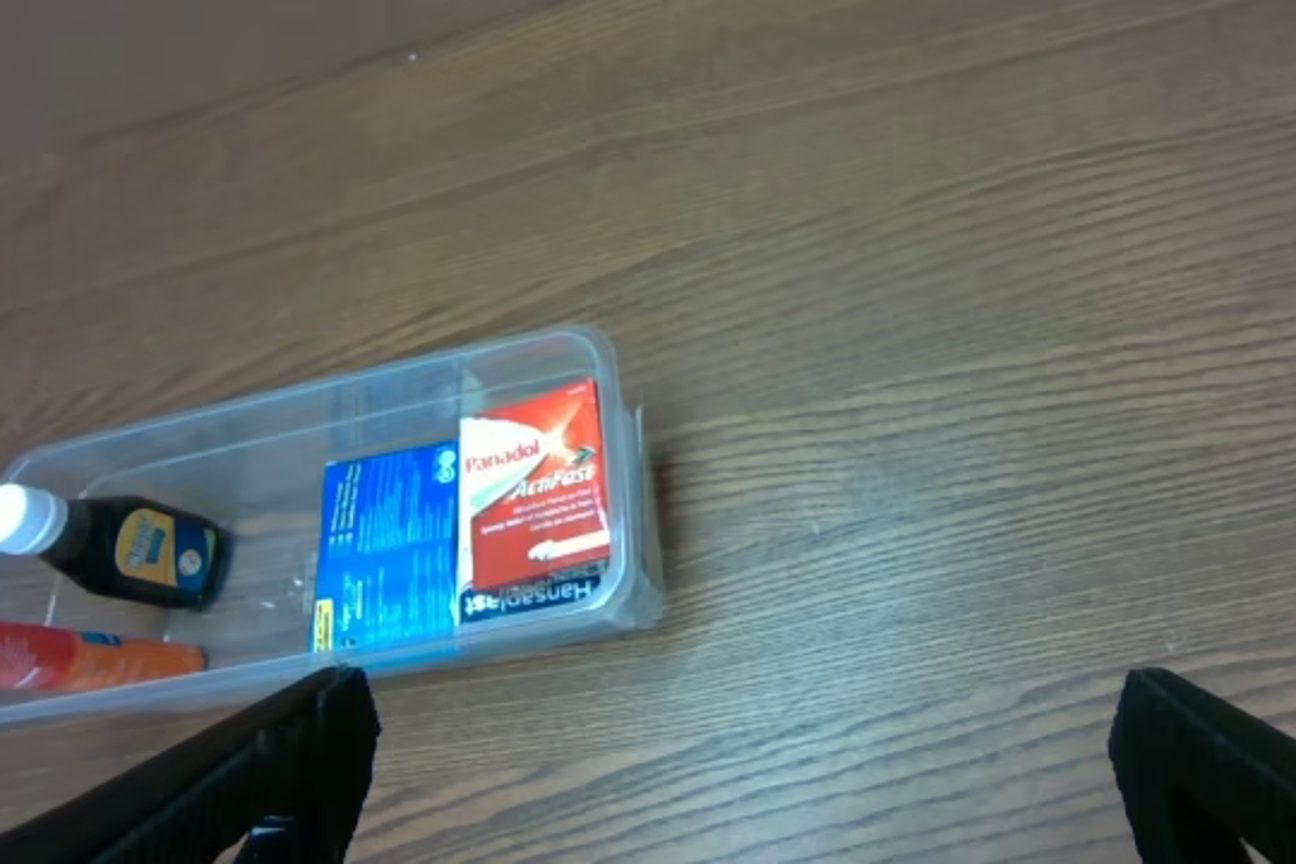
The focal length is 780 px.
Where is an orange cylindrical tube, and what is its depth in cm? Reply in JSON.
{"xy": [27, 656], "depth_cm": 34.0}
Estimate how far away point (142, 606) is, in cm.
43.6
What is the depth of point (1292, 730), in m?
0.33
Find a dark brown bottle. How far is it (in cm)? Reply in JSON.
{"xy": [140, 550], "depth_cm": 40.2}
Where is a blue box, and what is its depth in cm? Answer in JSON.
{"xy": [385, 596], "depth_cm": 39.1}
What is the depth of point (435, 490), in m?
0.41
